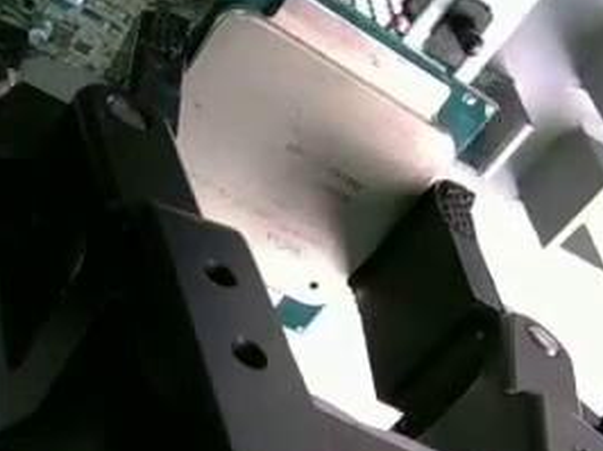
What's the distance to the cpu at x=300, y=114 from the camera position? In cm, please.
Somewhere near 14.6 centimeters.
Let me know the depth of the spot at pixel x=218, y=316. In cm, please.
The camera is 8.4 centimeters from the spot at pixel x=218, y=316.
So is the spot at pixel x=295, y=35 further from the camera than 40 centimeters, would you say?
Nope.
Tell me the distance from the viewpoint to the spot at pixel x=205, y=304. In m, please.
It's roughly 0.084 meters from the lens.
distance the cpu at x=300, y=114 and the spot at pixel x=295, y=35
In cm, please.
About 1.2 centimeters apart.
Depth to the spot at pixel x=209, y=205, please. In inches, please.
It's about 6.0 inches away.
